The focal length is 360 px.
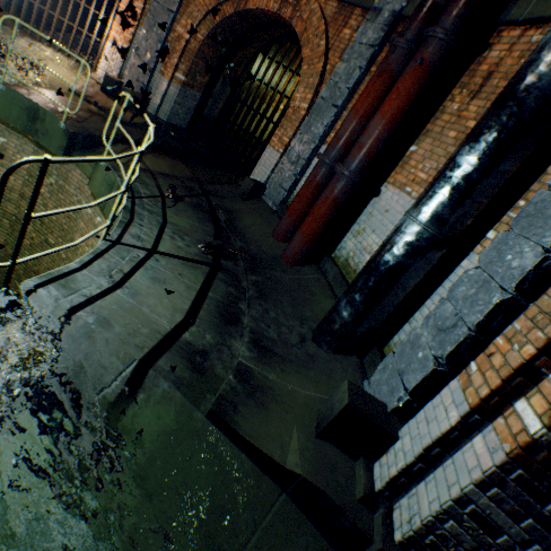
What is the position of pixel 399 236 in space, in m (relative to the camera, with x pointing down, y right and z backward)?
(-0.43, 1.31, -3.96)

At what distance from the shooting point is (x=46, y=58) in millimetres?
10794

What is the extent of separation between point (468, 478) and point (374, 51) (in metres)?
6.78

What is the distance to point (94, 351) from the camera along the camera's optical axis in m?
2.95

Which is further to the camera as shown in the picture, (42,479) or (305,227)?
(305,227)

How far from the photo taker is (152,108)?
9528 millimetres

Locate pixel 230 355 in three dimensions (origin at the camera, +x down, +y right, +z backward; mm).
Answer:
(832, -488, -3878)

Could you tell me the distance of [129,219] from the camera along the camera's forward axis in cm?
496

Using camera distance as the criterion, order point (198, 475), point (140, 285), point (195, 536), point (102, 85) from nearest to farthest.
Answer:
point (195, 536), point (198, 475), point (140, 285), point (102, 85)

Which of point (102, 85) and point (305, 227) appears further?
point (102, 85)

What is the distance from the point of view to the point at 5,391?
104 inches

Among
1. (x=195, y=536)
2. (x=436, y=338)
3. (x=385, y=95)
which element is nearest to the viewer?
(x=195, y=536)

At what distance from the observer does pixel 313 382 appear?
392cm

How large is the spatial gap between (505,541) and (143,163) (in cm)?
807

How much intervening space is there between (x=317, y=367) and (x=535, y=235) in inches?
93.7

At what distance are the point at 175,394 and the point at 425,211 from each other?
299 cm

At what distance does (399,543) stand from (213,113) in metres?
12.3

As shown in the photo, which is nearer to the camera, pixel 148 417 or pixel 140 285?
pixel 148 417

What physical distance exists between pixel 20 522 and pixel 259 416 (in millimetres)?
1766

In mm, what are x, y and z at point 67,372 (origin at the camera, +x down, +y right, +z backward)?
(735, -1607, -2715)

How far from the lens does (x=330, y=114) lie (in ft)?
23.1

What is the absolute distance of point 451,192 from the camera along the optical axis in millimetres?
3641

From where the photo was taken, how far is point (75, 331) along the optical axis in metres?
2.99
